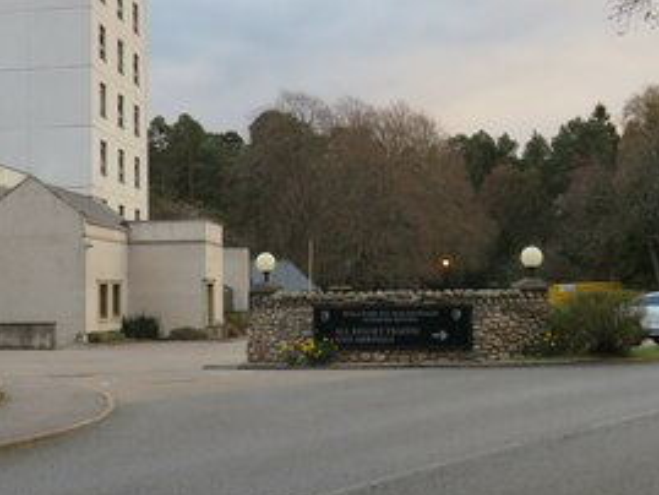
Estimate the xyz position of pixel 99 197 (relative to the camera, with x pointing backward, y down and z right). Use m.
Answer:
(-57.97, -2.36, -10.87)

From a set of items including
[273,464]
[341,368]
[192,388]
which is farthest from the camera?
[341,368]

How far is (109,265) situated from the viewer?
52.1m

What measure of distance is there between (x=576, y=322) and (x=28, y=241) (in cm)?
2497

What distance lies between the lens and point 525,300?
107 feet

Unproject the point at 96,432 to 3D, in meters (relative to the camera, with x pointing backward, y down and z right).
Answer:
(-16.43, 2.44, -3.09)

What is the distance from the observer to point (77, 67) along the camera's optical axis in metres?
56.6

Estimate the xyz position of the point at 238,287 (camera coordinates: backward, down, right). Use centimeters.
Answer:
(-6863, 221, -503)

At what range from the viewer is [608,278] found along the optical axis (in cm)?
7222

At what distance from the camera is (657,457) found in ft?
43.2

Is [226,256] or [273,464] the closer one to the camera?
[273,464]

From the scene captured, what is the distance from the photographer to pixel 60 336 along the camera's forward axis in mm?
48351

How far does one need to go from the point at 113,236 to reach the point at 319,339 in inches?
872

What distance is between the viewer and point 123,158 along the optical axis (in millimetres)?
62701

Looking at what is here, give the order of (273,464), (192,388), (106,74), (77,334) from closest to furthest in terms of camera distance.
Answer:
1. (273,464)
2. (192,388)
3. (77,334)
4. (106,74)

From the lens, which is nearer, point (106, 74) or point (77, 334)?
point (77, 334)

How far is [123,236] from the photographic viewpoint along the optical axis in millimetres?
54110

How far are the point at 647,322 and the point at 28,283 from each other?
921 inches

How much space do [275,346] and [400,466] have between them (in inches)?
819

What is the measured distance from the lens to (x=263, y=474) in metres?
12.0

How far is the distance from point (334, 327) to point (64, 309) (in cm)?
1916

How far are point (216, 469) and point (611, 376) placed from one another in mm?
15211

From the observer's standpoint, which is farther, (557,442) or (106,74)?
(106,74)
